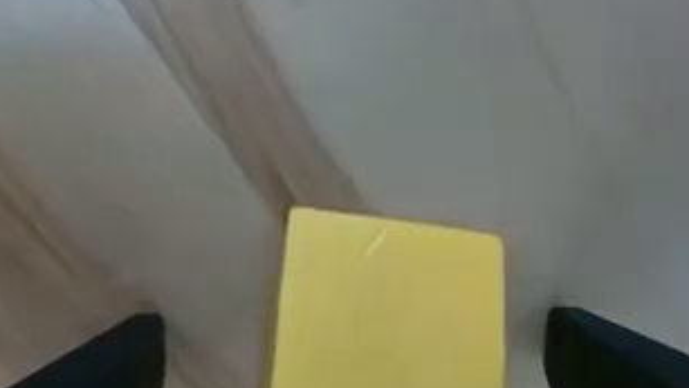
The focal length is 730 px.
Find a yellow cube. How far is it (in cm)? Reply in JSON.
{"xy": [384, 330], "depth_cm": 10.3}
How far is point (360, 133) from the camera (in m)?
0.102
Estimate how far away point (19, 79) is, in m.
0.098
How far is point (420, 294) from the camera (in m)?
0.104
